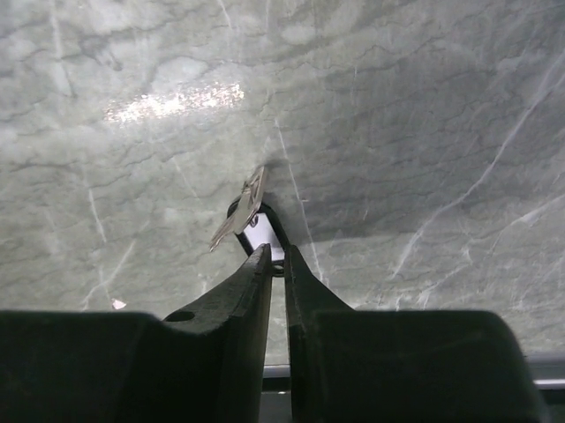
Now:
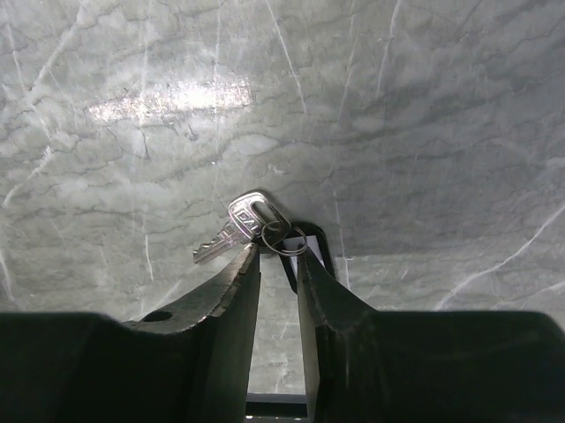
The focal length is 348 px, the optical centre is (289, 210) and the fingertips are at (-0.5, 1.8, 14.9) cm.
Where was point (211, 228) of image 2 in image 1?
[155, 175]
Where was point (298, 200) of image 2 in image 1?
[240, 133]
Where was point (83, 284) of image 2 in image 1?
[36, 253]
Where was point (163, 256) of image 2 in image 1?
[112, 213]
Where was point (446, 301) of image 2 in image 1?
[414, 244]
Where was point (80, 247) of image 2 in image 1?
[24, 209]
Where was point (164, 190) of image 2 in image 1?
[99, 134]
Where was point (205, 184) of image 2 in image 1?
[140, 123]
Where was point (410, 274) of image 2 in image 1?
[372, 214]
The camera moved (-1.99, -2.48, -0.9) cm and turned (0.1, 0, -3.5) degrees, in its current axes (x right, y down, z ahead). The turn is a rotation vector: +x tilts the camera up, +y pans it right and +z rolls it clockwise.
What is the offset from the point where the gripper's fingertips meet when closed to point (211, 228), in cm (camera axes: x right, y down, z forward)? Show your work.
Match in image 1: (155, 175)
Lens distortion: small
With the camera's turn undone = (155, 175) rotated by (-0.1, 0, 3.5) degrees = (157, 168)
Shift in y = 168 − 228 = -60 px
Pixels from centre = 168 − 210 = -42 px
Depth = (focal length × move down − pixels from centre × move ahead) ÷ shift = (348 × (-2.48) − (-42) × (-0.9)) ÷ (-60) = (-863.04 − 37.8) ÷ (-60) = -900.84 ÷ (-60) = 15.0 cm
Right of the camera = (x − centre x) × depth ÷ focal length = (211 − 289) × 15.0 ÷ 348 = -3.4 cm
Down from the camera = (y − centre y) × depth ÷ focal length = (228 − 210) × 15.0 ÷ 348 = 0.8 cm
From the fingertips = (right, down, depth) − fingertips = (-3.4, 0.8, 15.0) − (-0.5, 1.8, 14.9) = (-2.9, -1.0, 0.1) cm
Would closing now pinch that exact spot? maybe
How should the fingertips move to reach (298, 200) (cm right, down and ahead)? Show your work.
Match in image 1: (240, 133)
Lens distortion: small
With the camera's turn undone = (240, 133) rotated by (-0.1, 0, 3.5) degrees = (245, 131)
Shift in y = 131 − 200 = -69 px
Pixels from centre = 131 − 210 = -79 px
Depth = (focal length × move down − pixels from centre × move ahead) ÷ shift = (348 × (-2.48) − (-79) × (-0.9)) ÷ (-69) = (-863.04 − 71.1) ÷ (-69) = -934.14 ÷ (-69) = 13.5 cm
Right of the camera = (x − centre x) × depth ÷ focal length = (298 − 289) × 13.5 ÷ 348 = 0.3 cm
Down from the camera = (y − centre y) × depth ÷ focal length = (200 − 210) × 13.5 ÷ 348 = -0.4 cm
From the fingertips = (right, down, depth) − fingertips = (0.3, -0.4, 13.5) − (-0.5, 1.8, 14.9) = (0.8, -2.2, -1.4) cm
Would closing now pinch that exact spot? no
